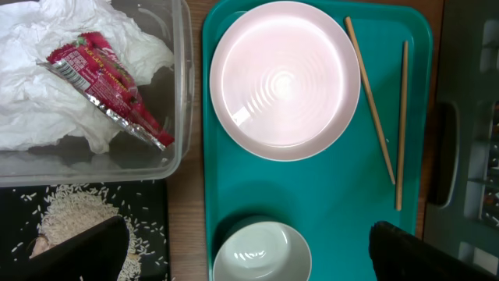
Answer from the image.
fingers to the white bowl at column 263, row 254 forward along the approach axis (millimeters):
171
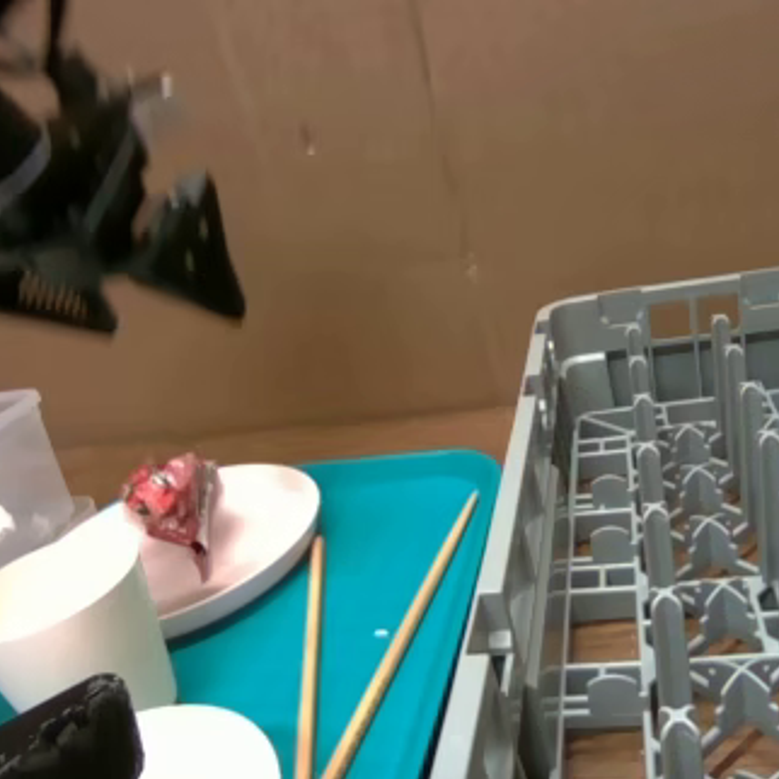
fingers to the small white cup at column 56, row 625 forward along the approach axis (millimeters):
179
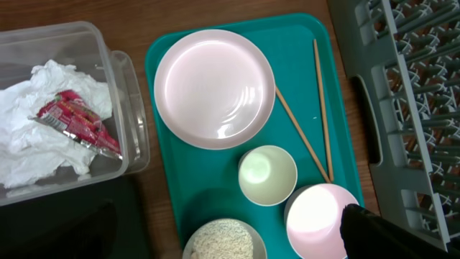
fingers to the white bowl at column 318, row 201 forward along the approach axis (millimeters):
221
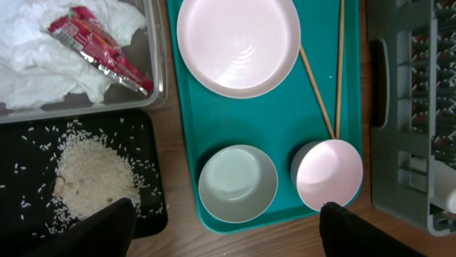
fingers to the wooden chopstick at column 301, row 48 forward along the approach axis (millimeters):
320
